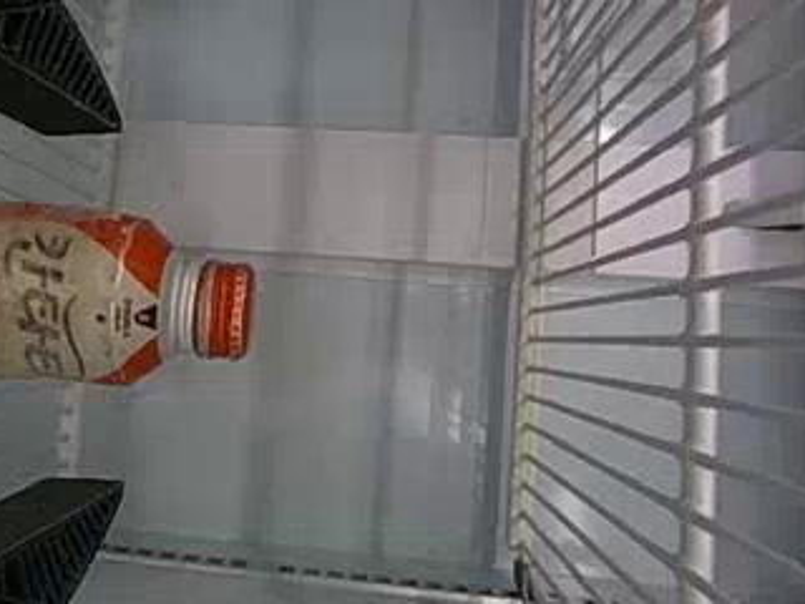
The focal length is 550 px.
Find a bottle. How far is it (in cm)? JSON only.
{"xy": [26, 290], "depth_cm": 17.5}
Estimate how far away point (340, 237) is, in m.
0.35
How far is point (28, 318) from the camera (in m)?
0.18
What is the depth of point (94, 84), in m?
0.16
